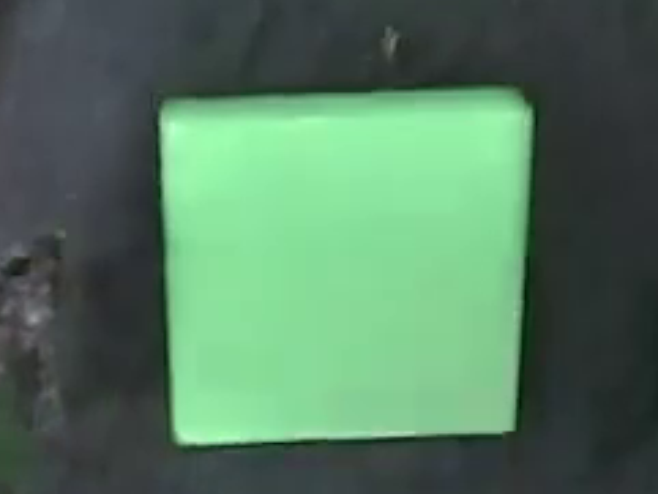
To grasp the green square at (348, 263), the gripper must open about 3.6 centimeters.
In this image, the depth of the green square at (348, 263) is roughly 12.5 centimeters.
